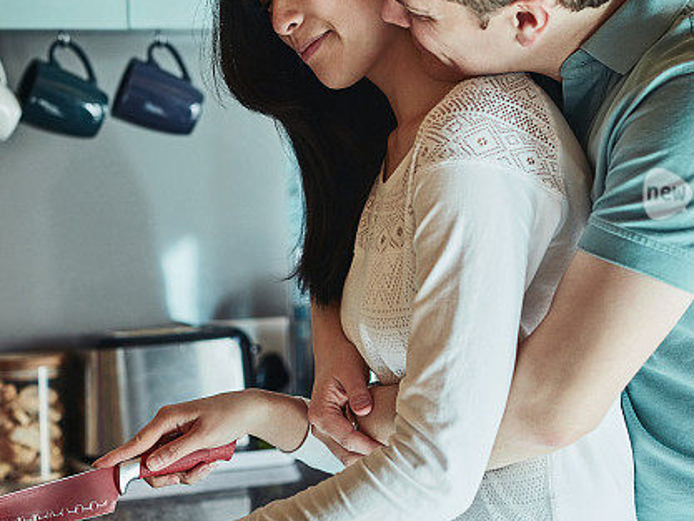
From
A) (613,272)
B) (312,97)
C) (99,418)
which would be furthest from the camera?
(99,418)

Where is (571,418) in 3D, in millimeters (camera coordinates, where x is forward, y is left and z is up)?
(1031, -166, -116)

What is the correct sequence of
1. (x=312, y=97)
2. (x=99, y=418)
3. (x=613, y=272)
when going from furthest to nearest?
(x=99, y=418) → (x=312, y=97) → (x=613, y=272)

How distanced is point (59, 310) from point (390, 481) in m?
1.50

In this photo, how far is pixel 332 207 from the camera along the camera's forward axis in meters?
1.45

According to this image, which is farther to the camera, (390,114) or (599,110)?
(390,114)

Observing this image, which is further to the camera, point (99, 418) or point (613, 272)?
point (99, 418)

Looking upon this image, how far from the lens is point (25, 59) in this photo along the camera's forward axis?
7.68ft

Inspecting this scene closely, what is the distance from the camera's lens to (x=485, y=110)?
1.07m

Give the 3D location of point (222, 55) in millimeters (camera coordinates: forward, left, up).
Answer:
(1445, 131, 214)

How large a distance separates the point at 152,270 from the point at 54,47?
1.42ft

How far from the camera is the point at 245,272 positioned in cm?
254

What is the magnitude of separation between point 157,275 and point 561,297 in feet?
5.05

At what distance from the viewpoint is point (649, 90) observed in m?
1.02

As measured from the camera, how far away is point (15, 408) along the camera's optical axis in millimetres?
2234

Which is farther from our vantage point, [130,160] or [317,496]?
[130,160]

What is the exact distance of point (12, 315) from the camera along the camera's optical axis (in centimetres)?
238

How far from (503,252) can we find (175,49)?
152 cm

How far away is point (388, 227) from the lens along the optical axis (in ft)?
3.81

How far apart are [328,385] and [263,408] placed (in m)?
0.06

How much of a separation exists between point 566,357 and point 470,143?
174 millimetres

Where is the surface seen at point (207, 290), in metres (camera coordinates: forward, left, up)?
(2.52, 0.25, -0.05)

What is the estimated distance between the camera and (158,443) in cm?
125
